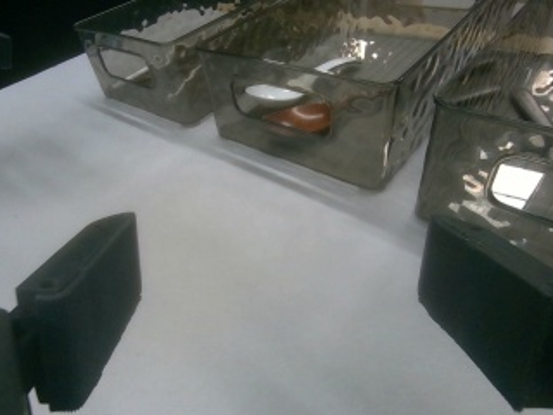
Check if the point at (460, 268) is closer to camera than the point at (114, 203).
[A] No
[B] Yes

[B]

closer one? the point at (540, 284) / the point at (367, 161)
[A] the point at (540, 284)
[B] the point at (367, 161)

[A]

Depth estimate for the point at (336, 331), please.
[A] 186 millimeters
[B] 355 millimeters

[A]

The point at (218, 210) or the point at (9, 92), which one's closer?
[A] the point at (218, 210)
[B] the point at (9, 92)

[A]

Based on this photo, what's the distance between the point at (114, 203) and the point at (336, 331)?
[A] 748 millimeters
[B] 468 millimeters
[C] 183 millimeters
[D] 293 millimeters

[C]

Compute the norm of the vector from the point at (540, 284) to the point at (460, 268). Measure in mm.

17 millimeters

